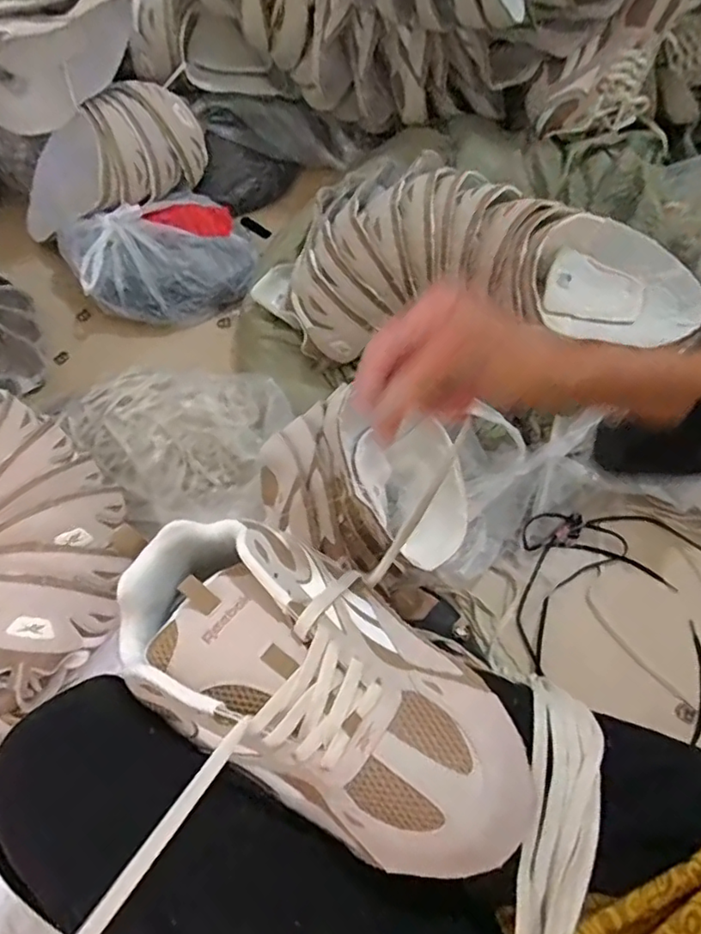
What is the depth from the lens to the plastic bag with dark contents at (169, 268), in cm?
88.9
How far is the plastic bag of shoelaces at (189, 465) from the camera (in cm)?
76.5
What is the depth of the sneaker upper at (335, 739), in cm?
32.5
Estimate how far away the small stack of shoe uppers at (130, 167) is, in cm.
89.2
